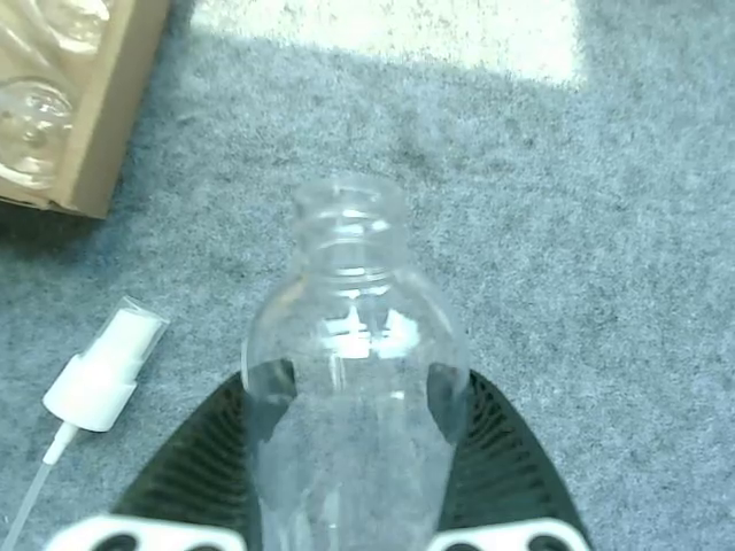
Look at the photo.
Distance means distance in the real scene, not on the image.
Prompt: How far apart, point to point, are the spot at (74,408) and the spot at (288,231)? Answer in a sentence.
Response: The spot at (74,408) and the spot at (288,231) are 9.0 centimetres apart.

Prompt: How far apart, point to point, are the spot at (647,117) and the spot at (436,261)? Answer in a sentence.
Response: The spot at (647,117) and the spot at (436,261) are 11.4 centimetres apart.

Prompt: How far apart, point to point, are the spot at (22,487) and the spot at (456,411)? Answer in a sentence.
Response: The spot at (22,487) and the spot at (456,411) are 16.0 centimetres apart.

Prompt: Do you think the spot at (454,93) or the spot at (456,411) is closer to the camera? Answer in a sentence.
Response: Comparing the spot at (454,93) and the spot at (456,411), the smaller distance from the camera belongs to the spot at (456,411).

Prompt: Could you estimate how far the spot at (288,231) is from the camera? Answer in a sentence.
Response: As far as I can tell, the spot at (288,231) is 19.3 centimetres from the camera.

Prompt: What's the depth to the spot at (436,261)? Tell me briefly.
Response: The spot at (436,261) sits 20.5 centimetres from the camera.

Prompt: Looking at this photo, what's the depth of the spot at (647,117)? Answer in a sentence.
Response: In this image, the depth of the spot at (647,117) is roughly 22.5 centimetres.

